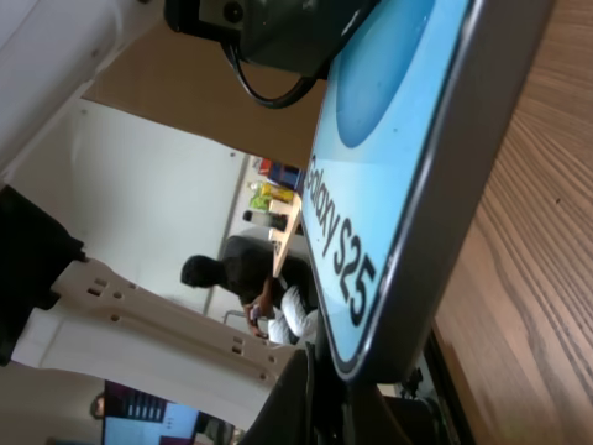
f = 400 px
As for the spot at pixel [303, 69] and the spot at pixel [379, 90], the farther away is the spot at pixel [303, 69].
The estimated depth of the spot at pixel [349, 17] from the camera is 73 mm.
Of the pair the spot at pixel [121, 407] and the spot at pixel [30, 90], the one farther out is the spot at pixel [121, 407].
